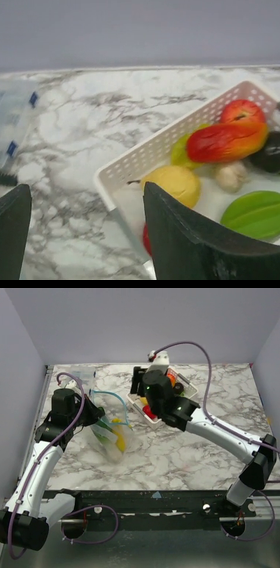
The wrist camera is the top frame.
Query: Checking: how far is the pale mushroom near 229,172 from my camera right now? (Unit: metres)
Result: 0.416
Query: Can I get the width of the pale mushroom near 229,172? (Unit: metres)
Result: 0.044
